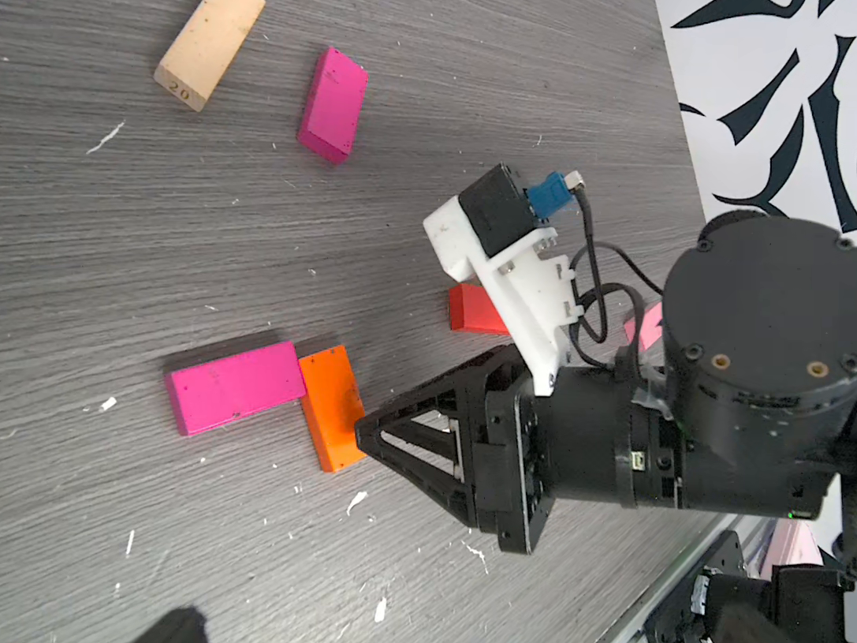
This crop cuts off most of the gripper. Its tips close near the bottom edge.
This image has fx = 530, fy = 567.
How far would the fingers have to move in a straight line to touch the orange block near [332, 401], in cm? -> 20.2
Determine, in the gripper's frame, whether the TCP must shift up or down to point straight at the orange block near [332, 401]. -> down
